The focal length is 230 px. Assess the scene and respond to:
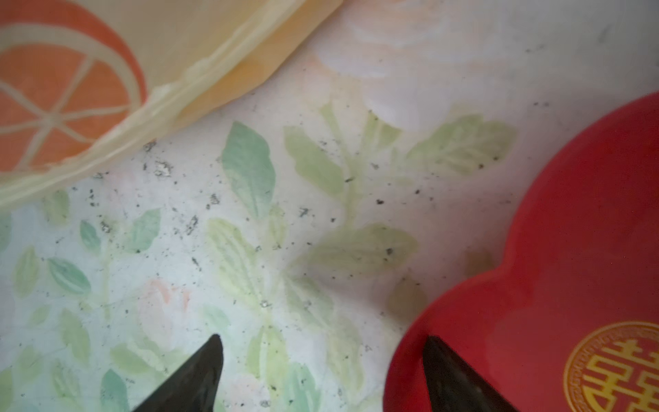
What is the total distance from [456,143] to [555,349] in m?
0.101

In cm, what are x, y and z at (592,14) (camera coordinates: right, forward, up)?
(12.5, 10.8, 8.8)

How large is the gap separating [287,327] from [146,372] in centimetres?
10.6

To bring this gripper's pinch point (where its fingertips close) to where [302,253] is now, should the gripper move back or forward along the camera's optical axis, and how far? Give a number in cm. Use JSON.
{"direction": "forward", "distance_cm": 4.1}

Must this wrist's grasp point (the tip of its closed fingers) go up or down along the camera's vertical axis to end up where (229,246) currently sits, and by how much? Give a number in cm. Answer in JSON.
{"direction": "up", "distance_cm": 3.4}

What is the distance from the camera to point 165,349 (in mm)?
153

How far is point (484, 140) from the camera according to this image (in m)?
0.118

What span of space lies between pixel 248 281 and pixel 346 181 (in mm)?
81

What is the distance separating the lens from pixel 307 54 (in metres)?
0.126

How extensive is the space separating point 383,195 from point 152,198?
14.1cm

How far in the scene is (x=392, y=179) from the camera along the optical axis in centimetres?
12.5

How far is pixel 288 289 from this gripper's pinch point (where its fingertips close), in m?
0.049

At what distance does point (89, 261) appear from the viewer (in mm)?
155

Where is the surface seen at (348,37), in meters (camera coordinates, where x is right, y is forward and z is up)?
(0.014, 0.122, 0.089)

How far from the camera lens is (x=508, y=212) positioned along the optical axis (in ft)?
0.390

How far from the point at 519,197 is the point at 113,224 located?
9.43 inches

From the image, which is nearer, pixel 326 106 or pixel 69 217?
pixel 326 106

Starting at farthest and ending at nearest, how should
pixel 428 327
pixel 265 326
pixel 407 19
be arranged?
1. pixel 265 326
2. pixel 407 19
3. pixel 428 327

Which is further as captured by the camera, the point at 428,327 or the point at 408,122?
the point at 408,122

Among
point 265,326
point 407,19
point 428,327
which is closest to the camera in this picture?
point 428,327

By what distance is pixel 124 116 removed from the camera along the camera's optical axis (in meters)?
0.075

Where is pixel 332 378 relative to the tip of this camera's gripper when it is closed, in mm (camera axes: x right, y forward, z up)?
(7, 45, -40)

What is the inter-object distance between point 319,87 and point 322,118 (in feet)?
0.052

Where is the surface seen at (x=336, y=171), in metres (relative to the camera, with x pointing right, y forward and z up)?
(0.007, 0.129, 0.024)

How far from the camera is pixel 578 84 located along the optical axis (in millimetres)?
111

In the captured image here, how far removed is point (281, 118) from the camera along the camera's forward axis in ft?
0.428
